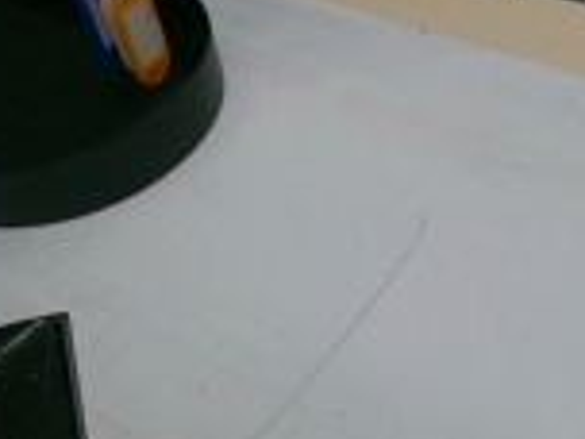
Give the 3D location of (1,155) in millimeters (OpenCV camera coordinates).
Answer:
(-129, -27, 398)

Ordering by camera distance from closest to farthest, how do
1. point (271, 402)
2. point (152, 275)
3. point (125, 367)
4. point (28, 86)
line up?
point (271, 402) → point (125, 367) → point (152, 275) → point (28, 86)

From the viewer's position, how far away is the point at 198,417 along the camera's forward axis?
28.0 centimetres

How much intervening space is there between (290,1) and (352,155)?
133 millimetres

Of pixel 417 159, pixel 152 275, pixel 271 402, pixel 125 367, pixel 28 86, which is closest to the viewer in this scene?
pixel 271 402

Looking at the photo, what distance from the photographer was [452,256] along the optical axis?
0.311 meters

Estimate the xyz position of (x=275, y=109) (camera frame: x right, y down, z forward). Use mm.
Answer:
(-6, -49, 393)

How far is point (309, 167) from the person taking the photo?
36.0 cm

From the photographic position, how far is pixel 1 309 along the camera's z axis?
0.332 m

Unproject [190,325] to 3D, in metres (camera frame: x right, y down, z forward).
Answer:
(-0.036, 0.039, 0.309)

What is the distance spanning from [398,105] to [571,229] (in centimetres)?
10.6

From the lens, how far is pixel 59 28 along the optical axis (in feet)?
1.532

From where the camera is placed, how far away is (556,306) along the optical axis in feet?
0.938

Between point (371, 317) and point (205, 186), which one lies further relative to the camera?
point (205, 186)

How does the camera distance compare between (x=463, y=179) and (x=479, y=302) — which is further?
(x=463, y=179)

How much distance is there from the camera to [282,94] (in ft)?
1.312

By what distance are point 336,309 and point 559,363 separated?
0.269ft

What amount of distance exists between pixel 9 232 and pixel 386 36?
0.198m

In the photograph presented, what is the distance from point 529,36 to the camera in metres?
0.433

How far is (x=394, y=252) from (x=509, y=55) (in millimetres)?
133

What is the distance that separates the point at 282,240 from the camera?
33.2 cm

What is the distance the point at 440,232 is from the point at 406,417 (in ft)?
0.275
